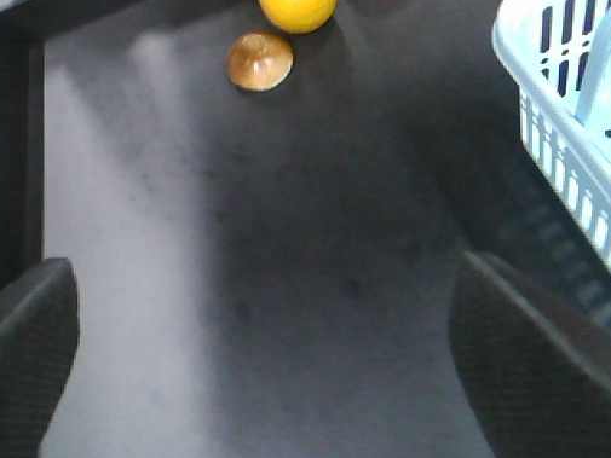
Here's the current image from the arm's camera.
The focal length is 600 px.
I need the approach-axis distance from the fingertips to the basket located at (580, 32). 331 mm
Does aligning the hand with the basket located at (580, 32) involve moving right? (Y/N) Y
